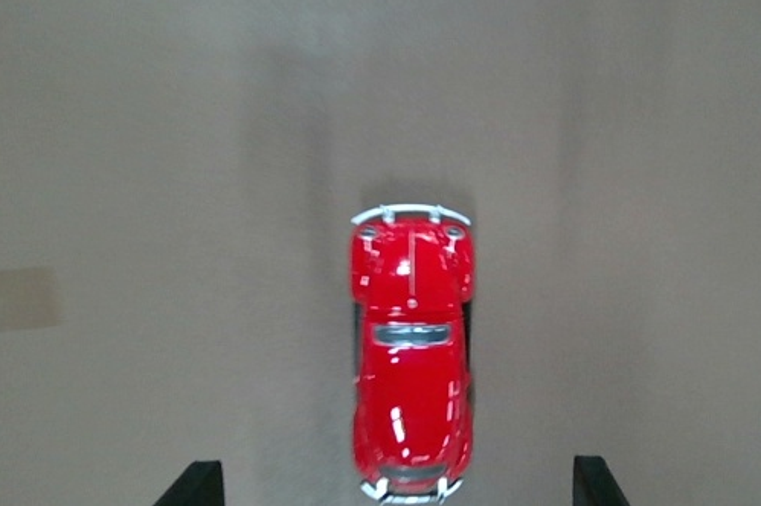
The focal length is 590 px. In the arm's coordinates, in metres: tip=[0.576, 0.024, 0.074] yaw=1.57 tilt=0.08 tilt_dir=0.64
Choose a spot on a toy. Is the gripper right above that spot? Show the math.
Toy: pixel (412, 357)
Where the gripper would land: (403, 420)
Offset right in the picture ≈ 0.003 m
Offset up in the picture ≈ 0.022 m
Picture right, in the arm's axes = (cos(yaw), sin(yaw)) = (cos(1.57), sin(1.57)) = (0.001, 1.000)
Picture up, in the arm's axes = (-sin(yaw), cos(yaw)) = (-1.000, 0.001)
Move = offset right × picture right + offset up × picture up = 0.003 × (0.001, 1.000) + 0.022 × (-1.000, 0.001) = (-0.022, 0.003) m
New position = tip + move = (0.576, 0.024) + (-0.022, 0.003) = (0.554, 0.027) m
Length of the move = √((-0.022)² + 0.003²) = 0.022 m
Lined up (within 0.02 m)? 0.022 ≥ 0.02, so no
